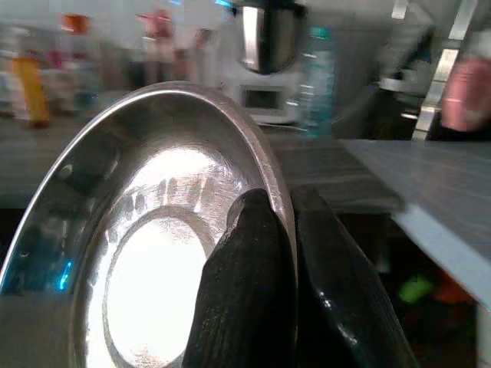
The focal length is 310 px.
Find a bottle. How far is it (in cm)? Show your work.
Pixel: (317, 84)
Opposite edges: (302, 81), (333, 83)
Size in the image = sqrt((333 - 302)^2 + (83 - 81)^2) = 31 px
Physical size: about 6.5 cm
Depth = focal length * physical size / size in the image = 310 * 6.5 / 31 = 65.0 cm
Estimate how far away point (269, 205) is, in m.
0.080
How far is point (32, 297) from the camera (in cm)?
15.8
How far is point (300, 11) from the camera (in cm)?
76.7
